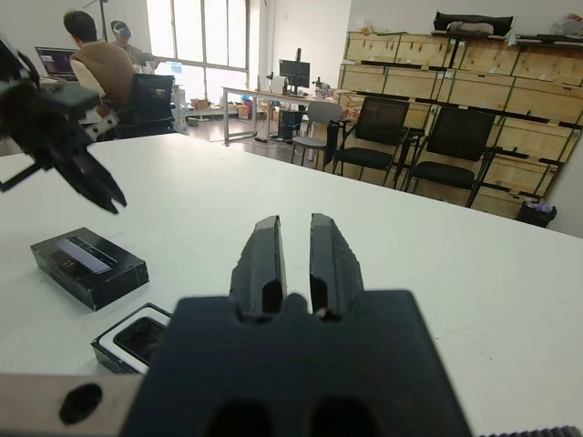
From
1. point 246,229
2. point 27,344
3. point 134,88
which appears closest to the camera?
point 27,344

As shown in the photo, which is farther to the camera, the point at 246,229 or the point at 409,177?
the point at 409,177

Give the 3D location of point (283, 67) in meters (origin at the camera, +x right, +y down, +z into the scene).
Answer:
(-0.229, -2.182, 3.549)

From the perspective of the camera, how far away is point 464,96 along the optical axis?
2.341m

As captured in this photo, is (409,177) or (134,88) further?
(409,177)

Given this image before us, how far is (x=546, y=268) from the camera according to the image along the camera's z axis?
0.404 meters

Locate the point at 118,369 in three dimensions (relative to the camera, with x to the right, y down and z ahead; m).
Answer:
(-0.123, 0.092, 0.181)

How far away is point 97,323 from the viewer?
0.741ft

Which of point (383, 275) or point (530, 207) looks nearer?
point (383, 275)

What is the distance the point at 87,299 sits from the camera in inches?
9.23

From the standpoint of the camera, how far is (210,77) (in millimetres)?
4264

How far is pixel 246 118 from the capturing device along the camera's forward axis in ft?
14.558

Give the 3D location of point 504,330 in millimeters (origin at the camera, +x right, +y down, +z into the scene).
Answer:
(210, 101, 277)

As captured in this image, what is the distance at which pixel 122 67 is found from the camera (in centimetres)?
184.4

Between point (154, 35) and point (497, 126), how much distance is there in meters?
4.084

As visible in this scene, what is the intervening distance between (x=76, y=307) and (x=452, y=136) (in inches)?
105.85

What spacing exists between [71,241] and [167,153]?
20.31 inches

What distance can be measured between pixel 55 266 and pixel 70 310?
0.050 meters

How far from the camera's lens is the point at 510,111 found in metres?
2.191

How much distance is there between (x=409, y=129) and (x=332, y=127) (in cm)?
76.9

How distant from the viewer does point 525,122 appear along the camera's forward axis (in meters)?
2.144

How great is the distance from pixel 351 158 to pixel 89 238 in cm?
229.7

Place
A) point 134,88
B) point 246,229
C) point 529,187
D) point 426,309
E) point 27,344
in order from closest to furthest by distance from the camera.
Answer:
point 27,344, point 426,309, point 246,229, point 134,88, point 529,187
